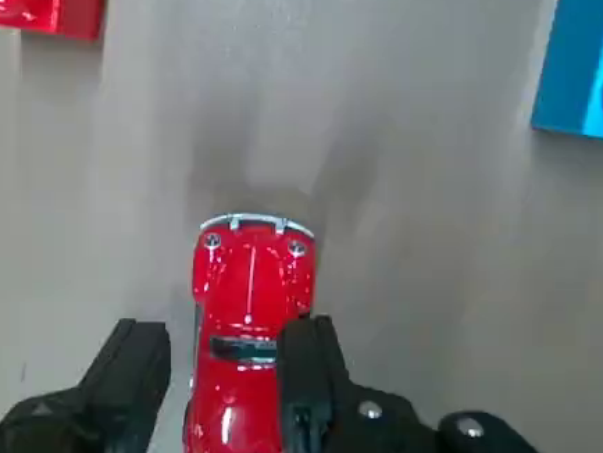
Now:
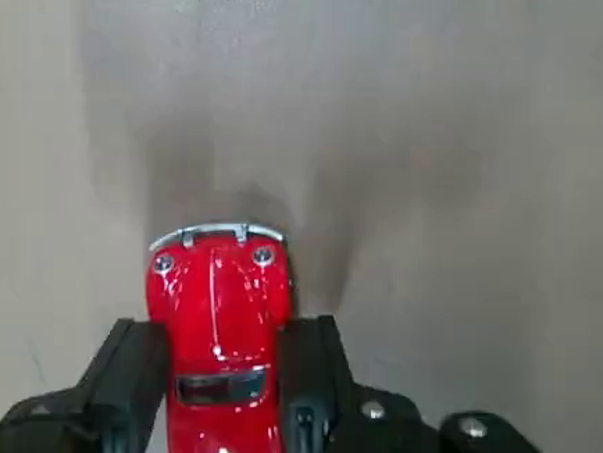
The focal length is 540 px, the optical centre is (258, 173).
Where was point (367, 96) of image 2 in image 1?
[380, 293]
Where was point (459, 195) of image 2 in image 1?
[439, 376]
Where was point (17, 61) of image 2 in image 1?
[107, 219]
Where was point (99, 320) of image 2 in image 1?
hidden
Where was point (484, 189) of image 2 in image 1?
[459, 375]
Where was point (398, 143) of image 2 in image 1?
[398, 331]
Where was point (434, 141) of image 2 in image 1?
[426, 333]
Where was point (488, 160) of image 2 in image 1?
[466, 354]
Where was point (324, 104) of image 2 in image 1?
[346, 293]
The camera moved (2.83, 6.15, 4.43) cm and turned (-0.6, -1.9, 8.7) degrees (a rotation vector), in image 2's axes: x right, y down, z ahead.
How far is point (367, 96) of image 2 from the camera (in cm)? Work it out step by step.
Same point in image 1: (380, 293)
Lens distortion: small
Corrected for the turn = (380, 293) rotated by (0.6, 1.9, -8.7) degrees = (415, 267)
Parallax in y = 267 - 96 = 171 px
Pixels from centre = 267 - 173 = 94 px
Depth = (focal length · move down - pixels from centre · move ahead) / parallax = (540 · 6.15 - 94 · 4.43) / 171 = (3321 - 416.42) / 171 = 2904.58 / 171 = 17.0 cm
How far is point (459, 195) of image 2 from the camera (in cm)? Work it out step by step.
Same point in image 1: (439, 376)
Lens distortion: small
Corrected for the turn = (439, 376) rotated by (0.6, 1.9, -8.7) degrees = (487, 341)
Parallax in y = 341 - 195 = 146 px
Pixels from centre = 341 - 173 = 168 px
Depth = (focal length · move down - pixels from centre · move ahead) / parallax = (540 · 6.15 - 168 · 4.43) / 146 = (3321 - 744.24) / 146 = 2576.76 / 146 = 17.6 cm
